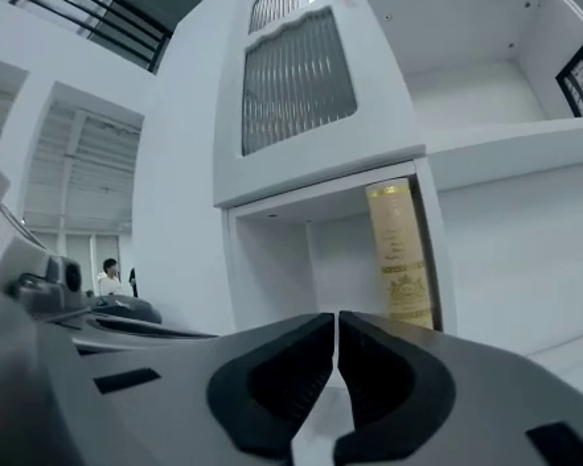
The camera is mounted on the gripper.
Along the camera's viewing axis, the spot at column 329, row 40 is 21.7 cm out.
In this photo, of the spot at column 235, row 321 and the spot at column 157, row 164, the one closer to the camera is the spot at column 235, row 321.
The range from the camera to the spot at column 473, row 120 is 29.2 cm.
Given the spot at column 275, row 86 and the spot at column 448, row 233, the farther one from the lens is the spot at column 448, row 233.
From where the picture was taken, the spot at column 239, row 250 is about 30.6 cm away.
